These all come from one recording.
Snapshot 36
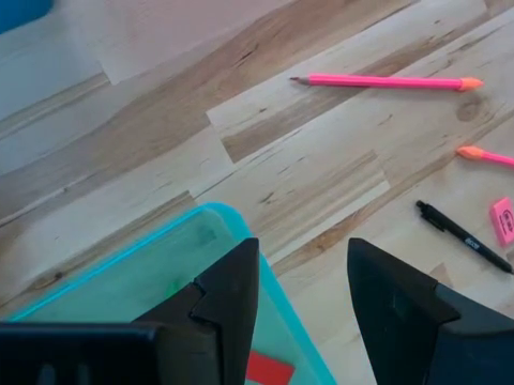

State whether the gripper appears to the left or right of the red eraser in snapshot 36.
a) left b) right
a)
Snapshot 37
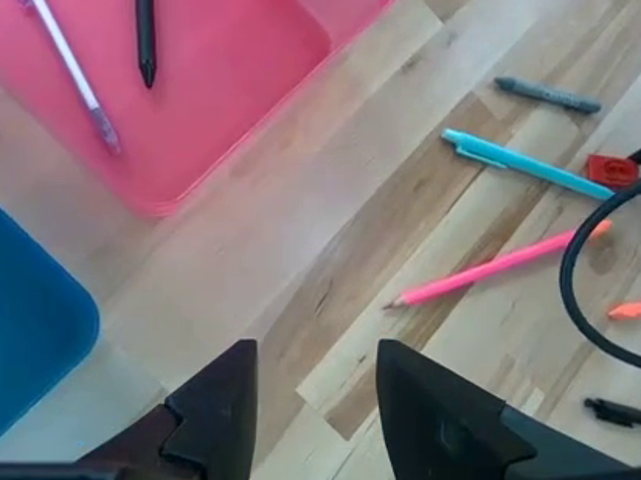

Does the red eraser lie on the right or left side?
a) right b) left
a)
